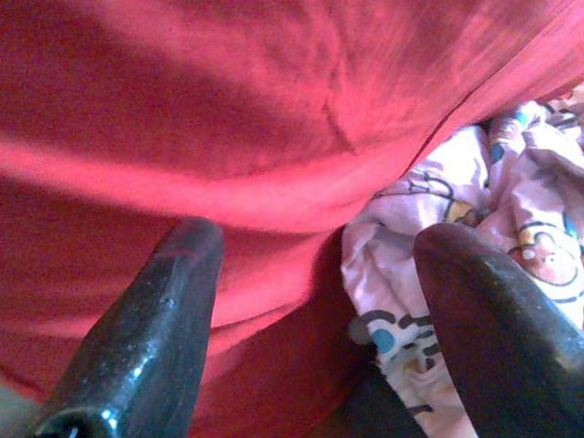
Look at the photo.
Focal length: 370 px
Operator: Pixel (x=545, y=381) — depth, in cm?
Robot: 5.5 cm from the camera.
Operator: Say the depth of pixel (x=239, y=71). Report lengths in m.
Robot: Its depth is about 0.111 m.
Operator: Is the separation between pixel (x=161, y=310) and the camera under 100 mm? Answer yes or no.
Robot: yes
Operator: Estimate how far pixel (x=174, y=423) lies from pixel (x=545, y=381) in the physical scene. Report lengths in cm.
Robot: Roughly 6.1 cm in a straight line.
